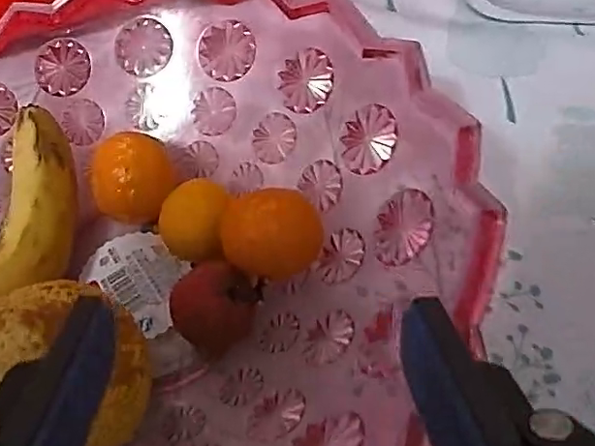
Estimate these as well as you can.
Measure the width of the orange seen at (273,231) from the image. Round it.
4 cm
